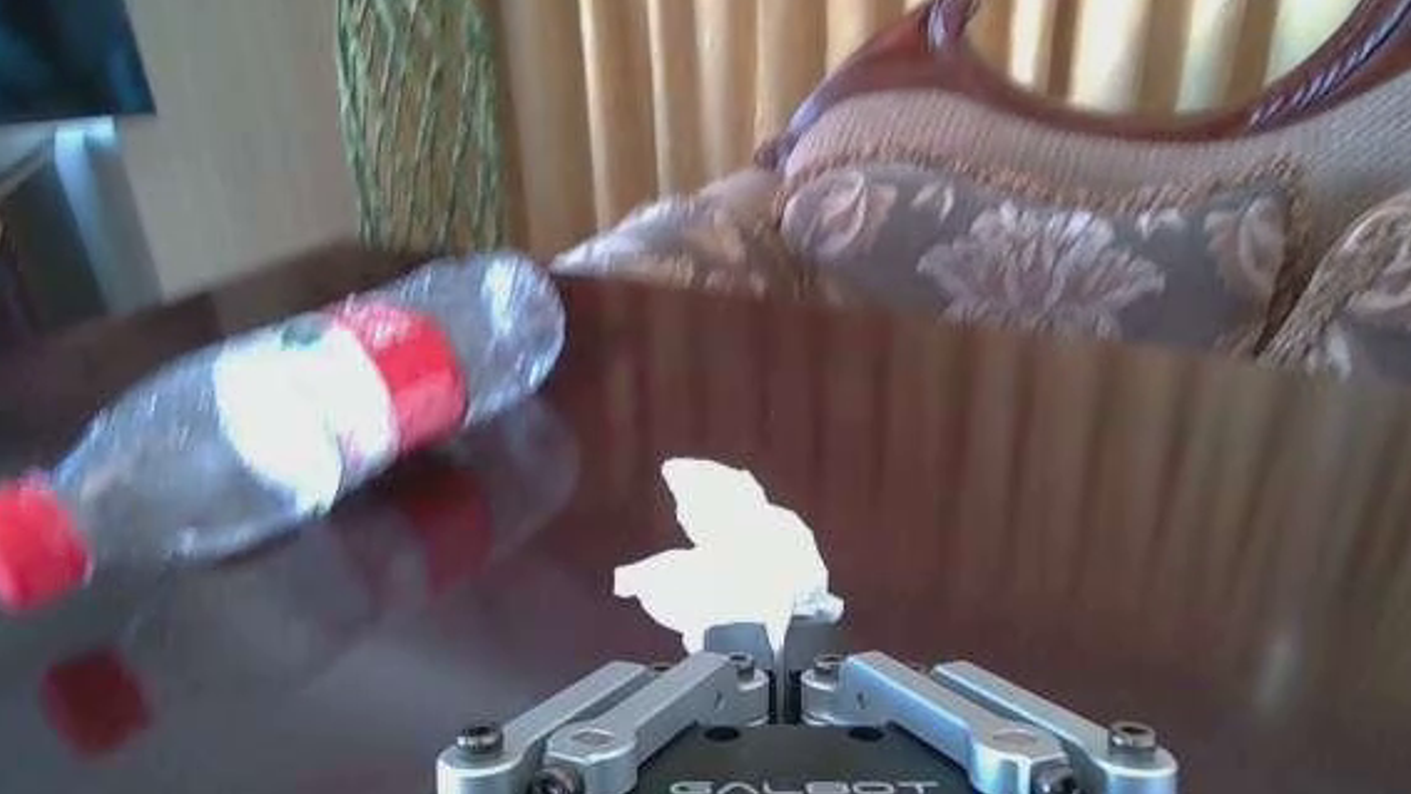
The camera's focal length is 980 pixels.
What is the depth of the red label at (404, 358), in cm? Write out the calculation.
Actual size ≈ 5.4 cm
Edge pixels: (375, 299), (444, 437)
Apparent size = √((444 − 375)² + (437 − 299)²) = 154 px
Distance from the camera = focal length × actual size ÷ apparent size = 980 × 5.4 ÷ 154 = 34.4 cm
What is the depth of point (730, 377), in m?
0.421
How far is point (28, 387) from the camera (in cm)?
44.8
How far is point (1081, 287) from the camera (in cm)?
129.9
